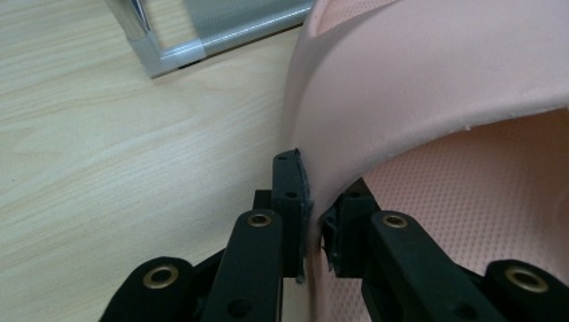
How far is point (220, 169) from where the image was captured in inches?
5.99

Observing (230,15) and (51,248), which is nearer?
(51,248)

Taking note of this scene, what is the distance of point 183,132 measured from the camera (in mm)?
161

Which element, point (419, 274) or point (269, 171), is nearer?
point (419, 274)

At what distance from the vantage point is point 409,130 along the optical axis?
0.073 metres

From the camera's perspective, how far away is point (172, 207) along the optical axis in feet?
0.475

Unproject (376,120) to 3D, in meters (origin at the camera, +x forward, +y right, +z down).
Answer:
(0.079, 0.025, -0.011)

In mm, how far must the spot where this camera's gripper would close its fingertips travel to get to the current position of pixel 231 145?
60

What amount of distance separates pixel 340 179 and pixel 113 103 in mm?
147

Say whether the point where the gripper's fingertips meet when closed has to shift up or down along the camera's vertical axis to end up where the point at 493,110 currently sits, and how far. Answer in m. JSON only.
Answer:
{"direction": "up", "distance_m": 0.019}

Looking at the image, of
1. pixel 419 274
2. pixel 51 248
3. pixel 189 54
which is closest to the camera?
pixel 419 274

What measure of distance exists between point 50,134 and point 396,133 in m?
0.181

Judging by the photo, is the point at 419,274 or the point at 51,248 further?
the point at 51,248

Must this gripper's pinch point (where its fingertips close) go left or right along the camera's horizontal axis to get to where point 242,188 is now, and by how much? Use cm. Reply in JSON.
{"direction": "left", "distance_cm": 3.1}

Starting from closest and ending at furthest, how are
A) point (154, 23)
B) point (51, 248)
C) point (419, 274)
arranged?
1. point (419, 274)
2. point (51, 248)
3. point (154, 23)

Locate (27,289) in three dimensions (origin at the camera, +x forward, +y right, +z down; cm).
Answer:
(13.1, -11.7, 5.8)

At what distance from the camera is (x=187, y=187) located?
149 millimetres

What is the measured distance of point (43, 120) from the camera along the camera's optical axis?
16.4 cm

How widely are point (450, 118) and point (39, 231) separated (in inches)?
7.08

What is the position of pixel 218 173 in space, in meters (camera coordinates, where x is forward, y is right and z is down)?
(0.151, -0.035, 0.006)

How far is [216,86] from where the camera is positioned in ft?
0.562

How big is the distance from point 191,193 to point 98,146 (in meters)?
0.060

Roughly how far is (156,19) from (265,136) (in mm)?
112

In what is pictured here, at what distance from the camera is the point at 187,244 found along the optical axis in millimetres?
138

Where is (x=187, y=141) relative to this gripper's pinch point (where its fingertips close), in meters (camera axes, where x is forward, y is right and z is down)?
(0.045, -0.063, -0.018)

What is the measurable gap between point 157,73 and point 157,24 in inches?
1.68

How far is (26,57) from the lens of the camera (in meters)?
0.180
